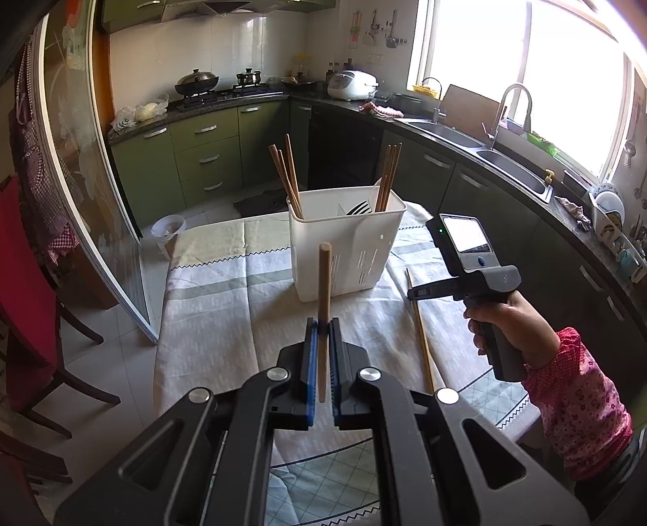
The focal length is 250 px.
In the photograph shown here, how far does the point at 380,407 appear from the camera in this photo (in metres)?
0.06

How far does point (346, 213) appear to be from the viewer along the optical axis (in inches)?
13.15

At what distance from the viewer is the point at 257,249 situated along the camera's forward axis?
45.4cm

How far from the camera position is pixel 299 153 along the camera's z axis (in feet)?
5.59

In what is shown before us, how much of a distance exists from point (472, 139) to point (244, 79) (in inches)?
62.80

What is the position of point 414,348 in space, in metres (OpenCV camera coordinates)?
(0.136, 0.122, 0.333)

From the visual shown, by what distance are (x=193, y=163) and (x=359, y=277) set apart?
5.106ft

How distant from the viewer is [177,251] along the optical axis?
43.5cm

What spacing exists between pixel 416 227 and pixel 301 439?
0.48m

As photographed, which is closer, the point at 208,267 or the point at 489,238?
the point at 208,267

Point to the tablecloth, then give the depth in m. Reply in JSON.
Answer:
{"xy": [210, 307], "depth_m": 0.358}

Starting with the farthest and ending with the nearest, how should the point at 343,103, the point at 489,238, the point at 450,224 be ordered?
the point at 343,103 > the point at 489,238 > the point at 450,224

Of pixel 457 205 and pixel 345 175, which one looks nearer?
pixel 457 205

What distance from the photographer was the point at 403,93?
4.418ft

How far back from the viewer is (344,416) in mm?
65

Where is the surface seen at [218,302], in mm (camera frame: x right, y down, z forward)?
(-163, 58, 366)

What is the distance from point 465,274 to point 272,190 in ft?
6.23

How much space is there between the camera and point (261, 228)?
1.629ft
